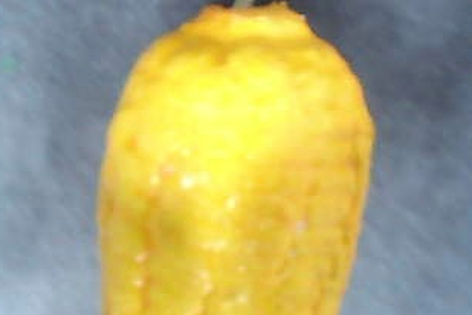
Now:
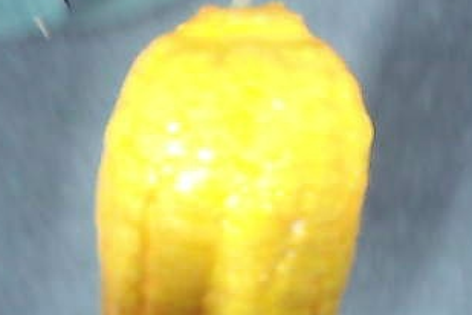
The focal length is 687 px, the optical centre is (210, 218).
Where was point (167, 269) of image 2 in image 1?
moved
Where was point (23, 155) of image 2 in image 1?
out of view
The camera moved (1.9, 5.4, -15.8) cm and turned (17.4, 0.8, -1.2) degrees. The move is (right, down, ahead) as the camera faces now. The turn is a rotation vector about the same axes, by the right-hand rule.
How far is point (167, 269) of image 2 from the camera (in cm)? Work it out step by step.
Match in image 1: it moved, so can't triangulate
Depth by eye ≈ 9.5 cm
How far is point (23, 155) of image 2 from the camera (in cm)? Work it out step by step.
Match in image 1: out of view, so can't triangulate
Depth by eye ≈ 29.5 cm
